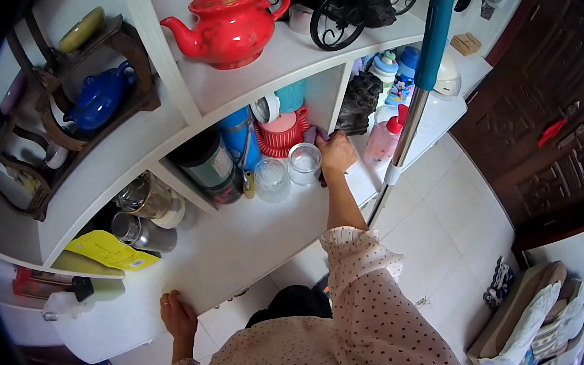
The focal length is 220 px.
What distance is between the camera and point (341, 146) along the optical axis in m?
0.462

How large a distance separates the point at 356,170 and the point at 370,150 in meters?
0.066

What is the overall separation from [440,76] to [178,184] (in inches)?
33.62

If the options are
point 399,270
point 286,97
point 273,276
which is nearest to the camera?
point 399,270

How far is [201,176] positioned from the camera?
34.1cm

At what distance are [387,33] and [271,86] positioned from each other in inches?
10.73

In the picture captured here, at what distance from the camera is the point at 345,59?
0.291 meters

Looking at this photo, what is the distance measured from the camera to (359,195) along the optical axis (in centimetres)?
49.8

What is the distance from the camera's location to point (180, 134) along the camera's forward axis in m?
0.228

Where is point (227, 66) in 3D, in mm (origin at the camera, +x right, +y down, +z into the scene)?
(-96, -167, 273)

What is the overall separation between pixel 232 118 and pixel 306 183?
24.4 cm

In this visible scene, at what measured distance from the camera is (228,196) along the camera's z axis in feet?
1.409

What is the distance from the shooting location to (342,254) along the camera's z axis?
31.7cm

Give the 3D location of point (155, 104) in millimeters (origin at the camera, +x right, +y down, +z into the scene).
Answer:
(-186, -103, 239)

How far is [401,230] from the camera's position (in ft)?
4.439

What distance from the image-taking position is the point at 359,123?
51.0 cm

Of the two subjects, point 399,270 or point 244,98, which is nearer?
point 244,98

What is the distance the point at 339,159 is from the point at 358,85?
0.171m

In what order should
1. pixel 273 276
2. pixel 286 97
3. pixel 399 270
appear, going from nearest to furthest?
pixel 399 270 → pixel 286 97 → pixel 273 276

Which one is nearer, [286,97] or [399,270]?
[399,270]

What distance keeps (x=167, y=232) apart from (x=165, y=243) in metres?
0.030

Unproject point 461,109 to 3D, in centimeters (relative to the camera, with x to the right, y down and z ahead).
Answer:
(63.8, -28.1, 60.5)
